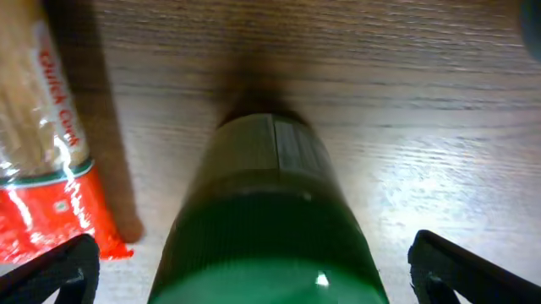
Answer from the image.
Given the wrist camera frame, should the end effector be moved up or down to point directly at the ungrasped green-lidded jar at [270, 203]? up
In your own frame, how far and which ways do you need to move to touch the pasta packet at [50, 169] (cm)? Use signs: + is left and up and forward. +9.1, +1.6, +2.8
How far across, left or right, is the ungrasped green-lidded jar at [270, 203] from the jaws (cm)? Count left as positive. -0.1
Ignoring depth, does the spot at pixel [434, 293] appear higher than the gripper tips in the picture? no
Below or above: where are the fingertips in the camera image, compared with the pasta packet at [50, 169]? below
